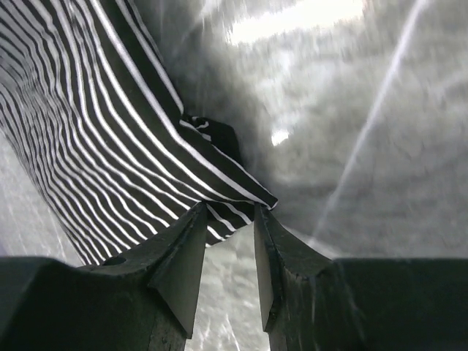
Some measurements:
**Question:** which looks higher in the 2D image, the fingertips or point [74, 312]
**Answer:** In the 2D image, the fingertips appear higher than point [74, 312].

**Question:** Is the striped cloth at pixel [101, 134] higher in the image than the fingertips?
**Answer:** Yes.

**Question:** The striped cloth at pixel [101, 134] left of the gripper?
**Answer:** Yes.

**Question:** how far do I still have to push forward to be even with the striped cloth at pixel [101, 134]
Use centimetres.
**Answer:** Roughly 5.1 centimetres ahead of the tips.

